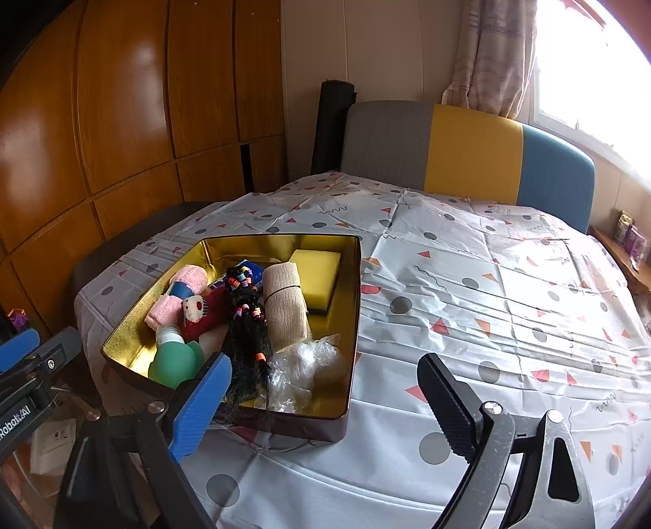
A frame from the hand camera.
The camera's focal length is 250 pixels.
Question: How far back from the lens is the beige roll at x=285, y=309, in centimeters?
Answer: 24.6 cm.

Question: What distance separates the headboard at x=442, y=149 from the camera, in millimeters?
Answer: 777 mm.

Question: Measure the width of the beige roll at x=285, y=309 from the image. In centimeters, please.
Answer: 4.3 cm.

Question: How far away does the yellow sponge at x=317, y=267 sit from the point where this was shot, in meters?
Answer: 0.331 m.

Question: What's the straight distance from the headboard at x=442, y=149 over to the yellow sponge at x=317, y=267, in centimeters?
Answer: 80.6 cm.

